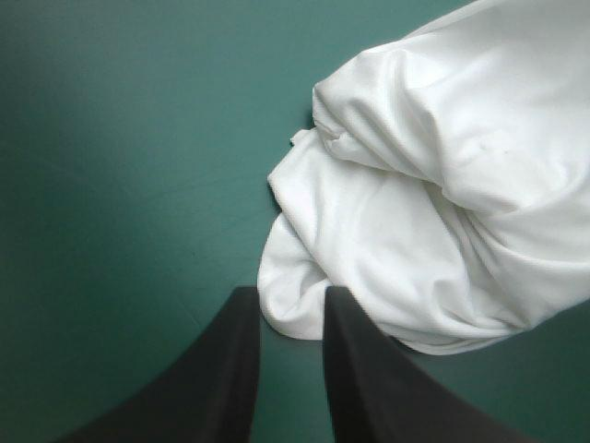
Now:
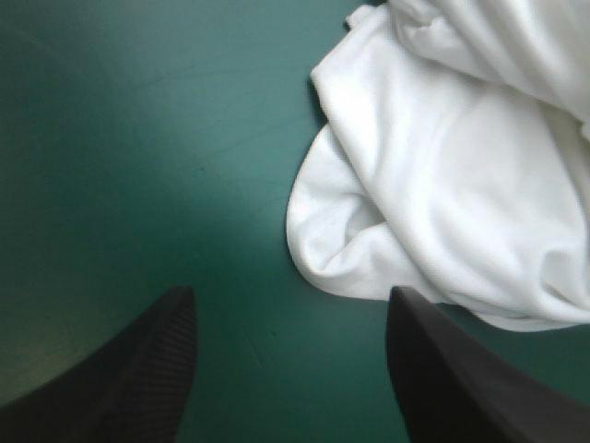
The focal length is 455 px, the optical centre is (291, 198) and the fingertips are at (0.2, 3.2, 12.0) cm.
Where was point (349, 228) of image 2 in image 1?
[303, 285]
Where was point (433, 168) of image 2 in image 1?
[355, 234]
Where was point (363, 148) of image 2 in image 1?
[307, 226]
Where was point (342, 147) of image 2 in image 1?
[293, 227]
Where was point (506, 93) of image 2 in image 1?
[401, 178]
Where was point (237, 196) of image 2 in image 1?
[220, 270]
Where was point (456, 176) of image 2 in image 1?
[372, 238]
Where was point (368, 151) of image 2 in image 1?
[310, 228]
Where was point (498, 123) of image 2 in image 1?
[396, 198]
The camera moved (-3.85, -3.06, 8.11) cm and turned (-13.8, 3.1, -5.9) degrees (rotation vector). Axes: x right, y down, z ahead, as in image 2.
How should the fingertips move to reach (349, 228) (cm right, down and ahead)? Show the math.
Same point in image 1: (303, 285)
Lens distortion: small
With the camera's turn undone = (303, 285) rotated by (13.8, -3.1, 5.9) degrees = (275, 174)
Disparity in x = 275 − 349 = -74 px
Pixels from centre = 275 − 291 = -16 px
Depth = (focal length × move right − pixels from centre × move ahead) / disparity = (455 × (-3.85) − (-16) × 8.11) / (-74) = (-1751.75 − (-129.76)) / (-74) = -1621.99 / (-74) = 21.9 cm
Right of the camera = (x − centre x) × depth / focal length = (349 − 291) × 21.9 / 455 = 2.8 cm
Down from the camera = (y − centre y) × depth / focal length = (228 − 198) × 21.9 / 455 = 1.4 cm
From the fingertips = (right, down, depth) − fingertips = (2.8, 1.4, 21.9) − (0.2, 3.2, 12.0) = (2.6, -1.8, 9.9) cm
Would closing now pinch that exact spot? no
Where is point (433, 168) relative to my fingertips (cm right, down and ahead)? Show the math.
Same point in image 1: (355, 234)
Lens distortion: small
With the camera's turn undone = (355, 234) rotated by (13.8, -3.1, 5.9) degrees = (332, 129)
Disparity in x = 332 − 433 = -101 px
Pixels from centre = 332 − 291 = 41 px
Depth = (focal length × move right − pixels from centre × move ahead) / disparity = (455 × (-3.85) − 41 × 8.11) / (-101) = (-1751.75 − 332.51) / (-101) = -2084.26 / (-101) = 20.6 cm
Right of the camera = (x − centre x) × depth / focal length = (433 − 291) × 20.6 / 455 = 6.4 cm
Down from the camera = (y − centre y) × depth / focal length = (168 − 198) × 20.6 / 455 = -1.4 cm
From the fingertips = (right, down, depth) − fingertips = (6.4, -1.4, 20.6) − (0.2, 3.2, 12.0) = (6.2, -4.6, 8.6) cm
Would closing now pinch that exact spot? no
